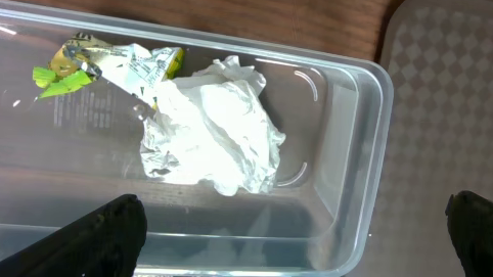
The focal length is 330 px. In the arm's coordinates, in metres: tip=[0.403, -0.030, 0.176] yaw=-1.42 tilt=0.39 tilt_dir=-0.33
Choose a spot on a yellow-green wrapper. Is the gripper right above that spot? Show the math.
Yellow-green wrapper: at (77, 67)
Going straight down, the gripper lands at: (254, 120)
Offset right in the picture: about -0.111 m
Offset up in the picture: about 0.036 m
Picture right, in the arm's axes = (cos(yaw), sin(yaw)) = (cos(-1.42), sin(-1.42)) = (0.150, -0.989)
Picture up, in the arm's axes = (-sin(yaw), cos(yaw)) = (0.989, 0.150)
Move = offset right * picture right + offset up * picture up = -0.111 * (0.150, -0.989) + 0.036 * (0.989, 0.150) = (0.019, 0.115) m
Goal = tip + move = (0.403, -0.030) + (0.019, 0.115) = (0.422, 0.085) m
Length of the move = sqrt(0.019^2 + 0.115^2) = 0.117 m
Lined up (within 0.02 m)? 0.117 >= 0.02, so no
